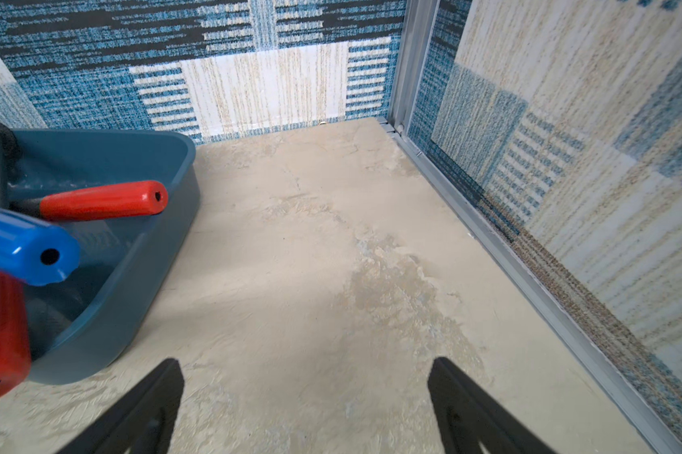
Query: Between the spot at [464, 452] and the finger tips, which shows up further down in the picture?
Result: The spot at [464, 452].
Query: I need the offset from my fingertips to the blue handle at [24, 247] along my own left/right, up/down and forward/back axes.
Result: Left 118 mm, up 29 mm, forward 34 mm.
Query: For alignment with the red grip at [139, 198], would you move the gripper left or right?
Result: Left.
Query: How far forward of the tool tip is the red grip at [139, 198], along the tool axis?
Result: 131 mm.
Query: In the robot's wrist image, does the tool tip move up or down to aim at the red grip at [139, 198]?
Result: Up.
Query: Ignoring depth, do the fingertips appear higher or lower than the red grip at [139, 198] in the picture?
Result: Lower.
